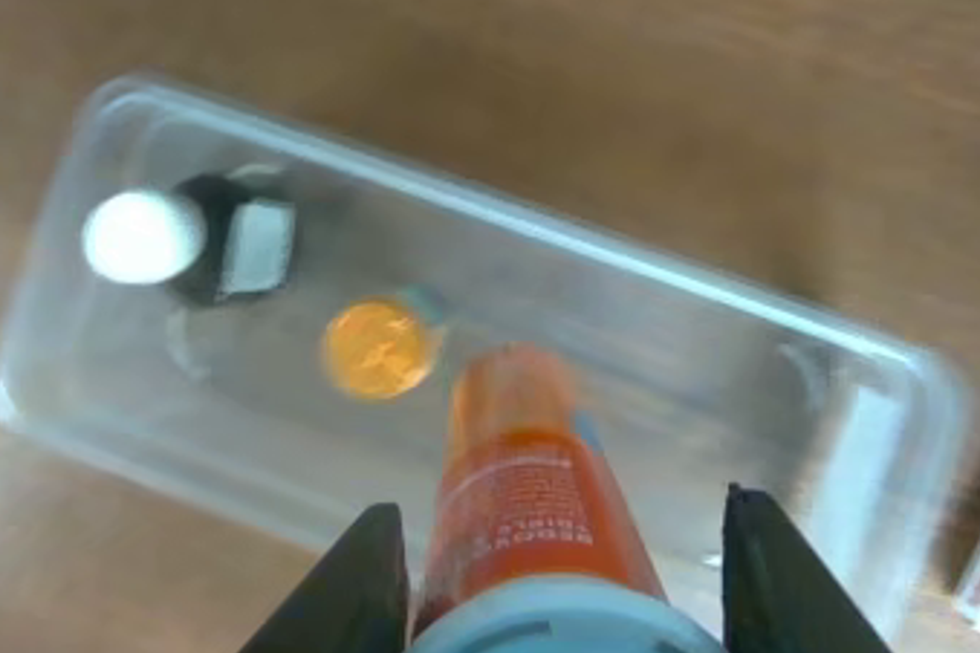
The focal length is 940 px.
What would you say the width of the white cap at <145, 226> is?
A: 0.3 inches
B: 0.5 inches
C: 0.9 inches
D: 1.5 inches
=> D
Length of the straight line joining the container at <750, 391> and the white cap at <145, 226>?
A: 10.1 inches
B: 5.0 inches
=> A
